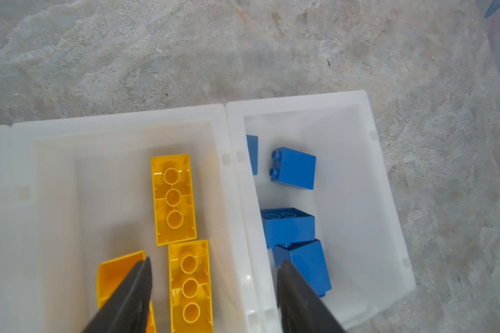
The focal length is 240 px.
[INFO] the yellow brick at (191, 288) target offset from the jaw tips (meters): 0.016 to the left; 0.095 down; 0.056 forward
